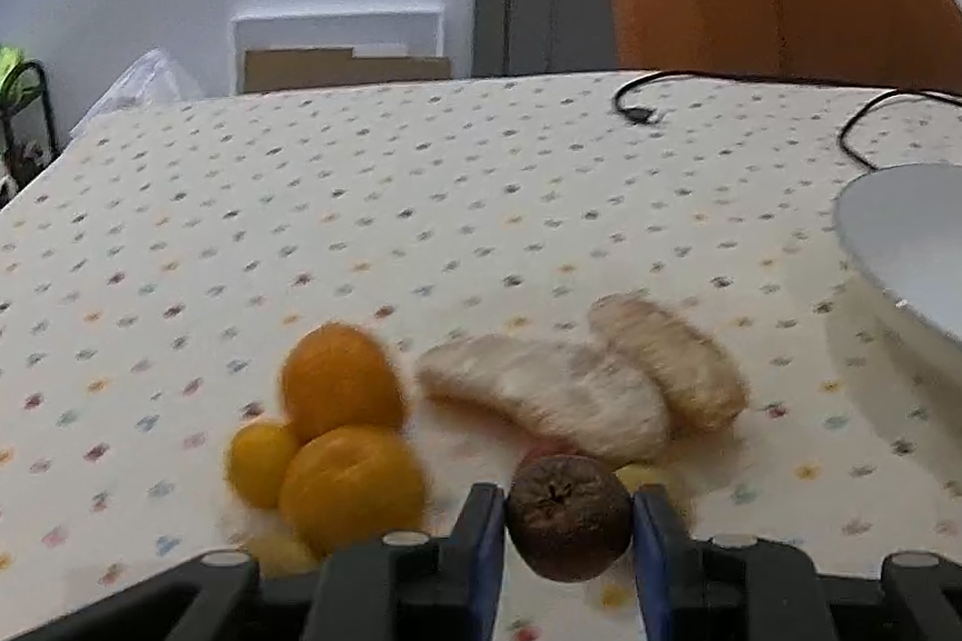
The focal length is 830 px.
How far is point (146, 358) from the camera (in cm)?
29.1
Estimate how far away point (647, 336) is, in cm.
27.9
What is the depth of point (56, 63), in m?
1.584
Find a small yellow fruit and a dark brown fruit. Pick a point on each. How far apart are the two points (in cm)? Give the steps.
Small yellow fruit: pixel (257, 456), depth ~ 22.3 cm
Dark brown fruit: pixel (567, 506), depth ~ 14.4 cm
Offset across the image ~ 9.0 cm
Depth offset = 22.3 - 14.4 = 7.9 cm
Straight-line distance = sqrt(offset across the image**2 + depth offset**2) = sqrt(9.0**2 + 7.9**2) = 12.0 cm
